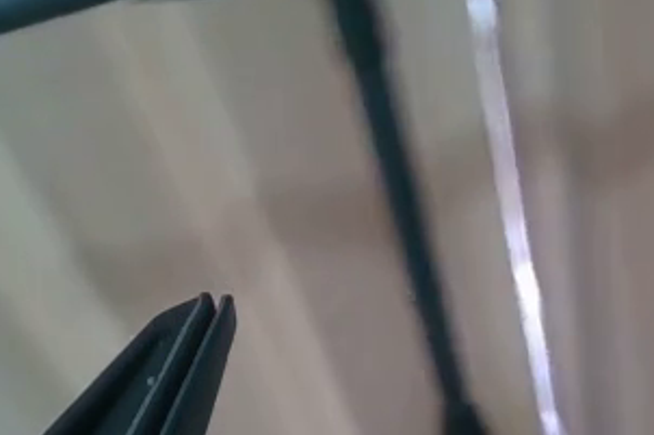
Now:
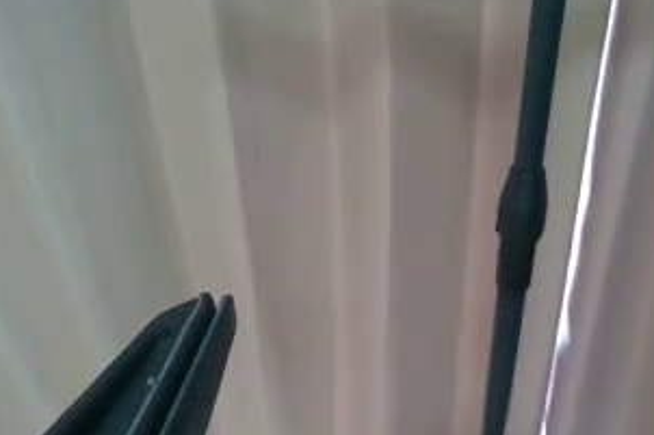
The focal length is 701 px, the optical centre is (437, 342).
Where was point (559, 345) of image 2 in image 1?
[550, 433]
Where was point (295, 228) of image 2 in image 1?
[241, 420]
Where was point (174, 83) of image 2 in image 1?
[62, 330]
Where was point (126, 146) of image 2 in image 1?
[37, 400]
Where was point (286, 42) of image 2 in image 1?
[164, 258]
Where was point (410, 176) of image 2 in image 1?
[341, 341]
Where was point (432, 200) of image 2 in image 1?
[372, 355]
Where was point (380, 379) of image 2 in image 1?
out of view
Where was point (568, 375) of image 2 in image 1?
out of view
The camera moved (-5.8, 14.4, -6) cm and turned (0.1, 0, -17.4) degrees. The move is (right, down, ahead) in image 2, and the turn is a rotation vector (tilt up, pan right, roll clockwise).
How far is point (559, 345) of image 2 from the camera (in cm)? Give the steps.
Same point in image 1: (550, 433)
Lens distortion: small
Without the rotation = (550, 433) rotated by (-0.1, 0, 17.4) degrees = (517, 464)
Disparity in y = 464 - 345 = 119 px
Pixels from centre = 464 - 342 = 122 px
Depth = (focal length * move down - pixels from centre * move ahead) / disparity = (701 * 14.4 - 122 * (-6)) / 119 = (10094.4 - (-732)) / 119 = 10826.4 / 119 = 91.0 cm
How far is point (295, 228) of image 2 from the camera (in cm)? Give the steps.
Same point in image 1: (241, 420)
Lens distortion: small
Without the rotation = (241, 420) rotated by (-0.1, 0, 17.4) degrees = (226, 359)
Disparity in y = 359 - 228 = 131 px
Pixels from centre = 359 - 342 = 17 px
Depth = (focal length * move down - pixels from centre * move ahead) / disparity = (701 * 14.4 - 17 * (-6)) / 131 = (10094.4 - (-102)) / 131 = 10196.4 / 131 = 77.8 cm
